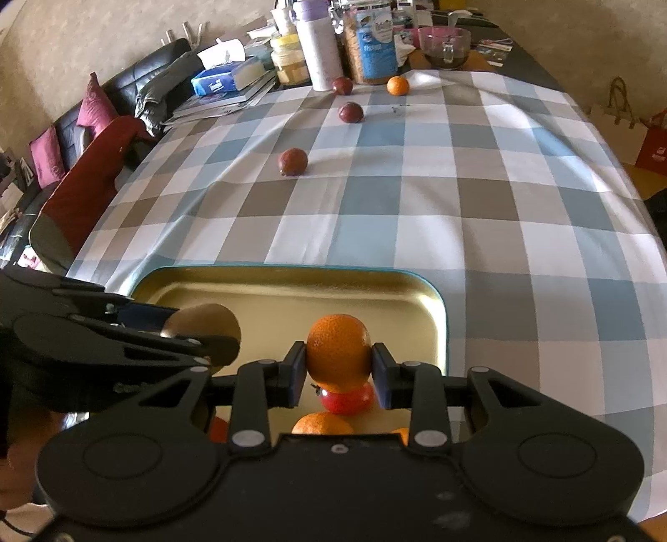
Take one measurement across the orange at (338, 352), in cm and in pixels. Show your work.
Real size ≈ 3.4 cm
Opposite edges: (338, 314), (338, 392)
Size in the image = 392 - 314 = 78 px
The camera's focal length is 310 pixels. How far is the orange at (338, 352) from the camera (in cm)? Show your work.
Distance = focal length × real size / size in the image = 310 × 3.4 / 78 = 13.5 cm
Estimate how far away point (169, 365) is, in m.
0.104
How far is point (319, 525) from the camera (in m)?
0.036
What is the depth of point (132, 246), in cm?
38.0
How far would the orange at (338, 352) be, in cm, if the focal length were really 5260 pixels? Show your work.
Distance = focal length × real size / size in the image = 5260 × 3.4 / 78 = 229.3 cm
